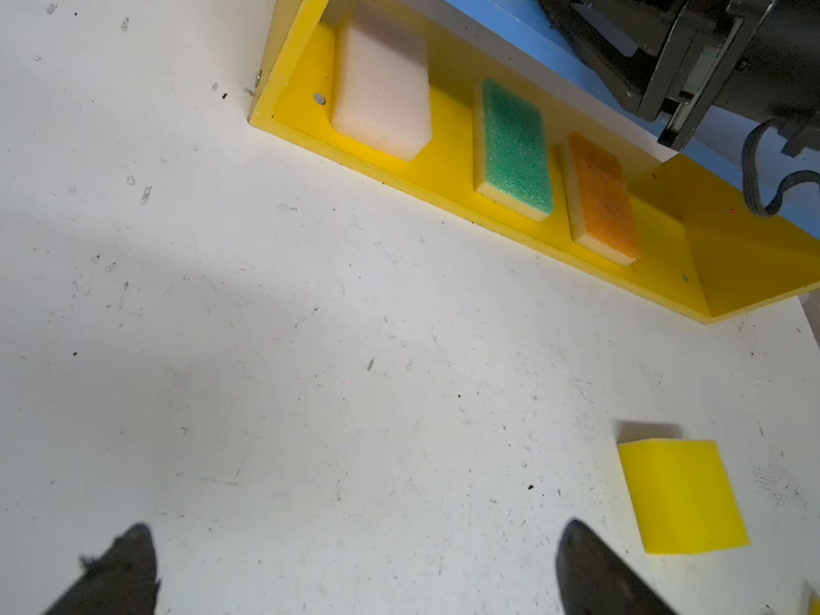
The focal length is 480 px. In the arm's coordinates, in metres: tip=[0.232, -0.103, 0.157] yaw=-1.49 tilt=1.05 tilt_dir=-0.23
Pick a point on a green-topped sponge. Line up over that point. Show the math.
Green-topped sponge: pixel (513, 147)
Going straight down, the gripper lands at: (183, 550)
Offset right in the image ≈ 0.218 m
Offset up in the image ≈ 0.279 m
Image right, in the arm's axes = (cos(yaw), sin(yaw)) = (cos(-1.49), sin(-1.49)) = (0.081, -0.997)
Image up, in the arm's axes = (-sin(yaw), cos(yaw)) = (0.997, 0.081)
Move = offset right × image right + offset up × image up = 0.218 × (0.081, -0.997) + 0.279 × (0.997, 0.081) = (0.296, -0.195) m
Target = tip + move = (0.232, -0.103) + (0.296, -0.195) = (0.528, -0.298) m
Length of the move = √(0.296² + (-0.195)²) = 0.354 m
Lined up before moving (within 0.02 m)? 0.354 ≥ 0.02, so no
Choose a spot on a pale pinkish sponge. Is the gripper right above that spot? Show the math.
Pale pinkish sponge: pixel (381, 88)
Going straight down, the gripper lands at: (183, 550)
Offset right in the image ≈ 0.084 m
Offset up in the image ≈ 0.271 m
Image right, in the arm's axes = (cos(yaw), sin(yaw)) = (cos(-1.49), sin(-1.49)) = (0.081, -0.997)
Image up, in the arm's axes = (-sin(yaw), cos(yaw)) = (0.997, 0.081)
Move = offset right × image right + offset up × image up = 0.084 × (0.081, -0.997) + 0.271 × (0.997, 0.081) = (0.277, -0.062) m
Target = tip + move = (0.232, -0.103) + (0.277, -0.062) = (0.509, -0.165) m
Length of the move = √(0.277² + (-0.062)²) = 0.284 m
Lined up (within 0.02 m)? 0.284 ≥ 0.02, so no
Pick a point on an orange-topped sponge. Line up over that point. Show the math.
Orange-topped sponge: pixel (602, 198)
Going straight down, the gripper lands at: (183, 550)
Offset right in the image ≈ 0.327 m
Offset up in the image ≈ 0.267 m
Image right, in the arm's axes = (cos(yaw), sin(yaw)) = (cos(-1.49), sin(-1.49)) = (0.081, -0.997)
Image up, in the arm's axes = (-sin(yaw), cos(yaw)) = (0.997, 0.081)
Move = offset right × image right + offset up × image up = 0.327 × (0.081, -0.997) + 0.267 × (0.997, 0.081) = (0.293, -0.304) m
Target = tip + move = (0.232, -0.103) + (0.293, -0.304) = (0.525, -0.407) m
Length of the move = √(0.293² + (-0.304)²) = 0.422 m
Lined up before moving (within 0.02 m)? 0.422 ≥ 0.02, so no
